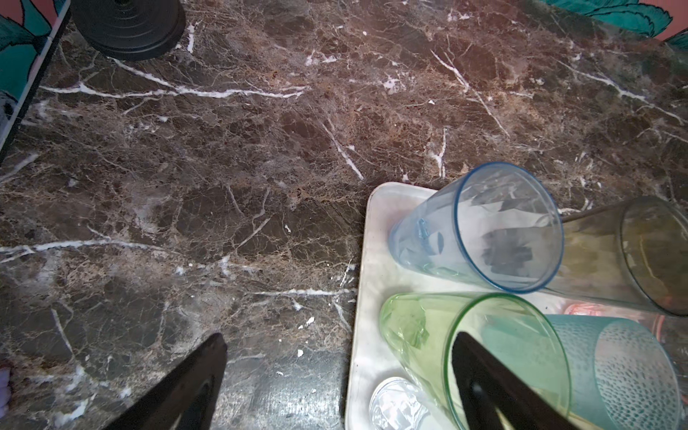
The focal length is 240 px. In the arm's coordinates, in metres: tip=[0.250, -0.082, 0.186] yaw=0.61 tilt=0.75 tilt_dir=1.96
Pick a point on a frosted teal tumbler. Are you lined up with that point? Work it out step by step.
Frosted teal tumbler: pixel (615, 399)
Where the gripper would land, going straight down: (305, 302)
Offset right in the picture ≈ 0.210 m
Offset up in the picture ≈ -0.054 m
Picture right, in the arm's axes = (cos(yaw), sin(yaw)) = (cos(0.61), sin(0.61)) = (0.820, 0.573)
Picture up, in the arm's axes = (-sin(yaw), cos(yaw)) = (-0.573, 0.820)
Move = offset right × picture right + offset up × picture up = 0.210 × (0.820, 0.573) + (-0.054) × (-0.573, 0.820) = (0.203, 0.076) m
Target = tip + move = (0.250, -0.082) + (0.203, 0.076) = (0.453, -0.006) m
Length of the move = √(0.203² + 0.076²) = 0.217 m
Lined up (within 0.02 m)? 0.217 ≥ 0.02, so no
